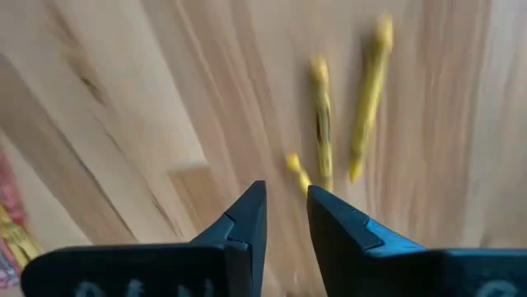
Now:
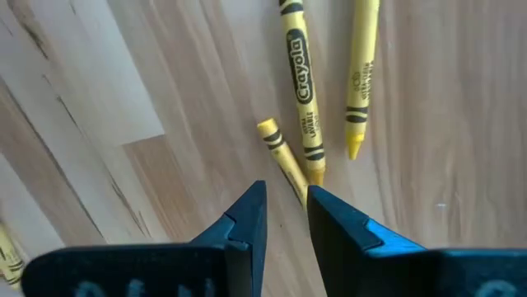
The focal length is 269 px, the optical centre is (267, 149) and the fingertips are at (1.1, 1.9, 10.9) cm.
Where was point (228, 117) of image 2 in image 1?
[262, 154]
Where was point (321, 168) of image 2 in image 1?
[330, 189]
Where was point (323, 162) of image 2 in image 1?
[331, 186]
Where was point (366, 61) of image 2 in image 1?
[368, 119]
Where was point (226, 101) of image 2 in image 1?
[262, 143]
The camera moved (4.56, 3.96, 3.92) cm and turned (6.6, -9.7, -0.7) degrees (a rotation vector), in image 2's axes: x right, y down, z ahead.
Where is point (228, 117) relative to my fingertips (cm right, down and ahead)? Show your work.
Same point in image 1: (262, 154)
Lens distortion: small
Corrected for the turn = (262, 154) rotated by (-6.6, 9.7, 0.7) degrees = (308, 186)
Parallax in x = 308 − 228 = 80 px
Pixels from centre = 308 − 267 = 41 px
Depth = (focal length × move right − pixels from centre × move ahead) ÷ parallax = (269 × 4.56 − 41 × 3.92) ÷ 80 = (1226.64 − 160.72) ÷ 80 = 1065.92 ÷ 80 = 13.3 cm
Right of the camera = (x − centre x) × depth ÷ focal length = (228 − 267) × 13.3 ÷ 269 = -1.9 cm
Down from the camera = (y − centre y) × depth ÷ focal length = (117 − 149) × 13.3 ÷ 269 = -1.6 cm
From the fingertips = (right, down, depth) − fingertips = (-1.9, -1.6, 13.3) − (1.1, 1.9, 10.9) = (-3.0, -3.5, 2.4) cm
Would the fingertips close on that exact spot? no
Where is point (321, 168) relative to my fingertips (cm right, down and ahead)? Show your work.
Same point in image 1: (330, 189)
Lens distortion: small
Corrected for the turn = (330, 189) rotated by (-6.6, 9.7, 0.7) degrees = (382, 226)
Parallax in x = 382 − 321 = 61 px
Pixels from centre = 382 − 267 = 115 px
Depth = (focal length × move right − pixels from centre × move ahead) ÷ parallax = (269 × 4.56 − 115 × 3.92) ÷ 61 = (1226.64 − 450.8) ÷ 61 = 775.84 ÷ 61 = 12.7 cm
Right of the camera = (x − centre x) × depth ÷ focal length = (321 − 267) × 12.7 ÷ 269 = 2.5 cm
Down from the camera = (y − centre y) × depth ÷ focal length = (168 − 149) × 12.7 ÷ 269 = 0.9 cm
From the fingertips = (right, down, depth) − fingertips = (2.5, 0.9, 12.7) − (1.1, 1.9, 10.9) = (1.4, -1.0, 1.8) cm
Would the fingertips close on that exact spot? no
